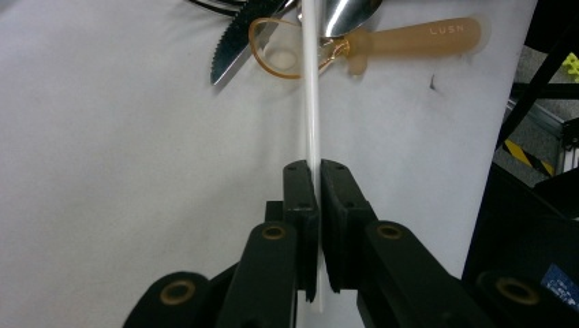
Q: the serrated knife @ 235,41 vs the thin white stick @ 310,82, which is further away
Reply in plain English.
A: That would be the serrated knife.
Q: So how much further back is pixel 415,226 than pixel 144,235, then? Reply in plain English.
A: About 2.7cm further away.
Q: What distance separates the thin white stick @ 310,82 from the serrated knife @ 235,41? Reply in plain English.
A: They're about 4.7cm apart.
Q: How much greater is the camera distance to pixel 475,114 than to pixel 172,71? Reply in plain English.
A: Roughly 3.5cm.
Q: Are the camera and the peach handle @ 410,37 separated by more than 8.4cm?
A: yes
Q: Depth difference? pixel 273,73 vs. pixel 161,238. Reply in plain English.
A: 2.9cm farther.
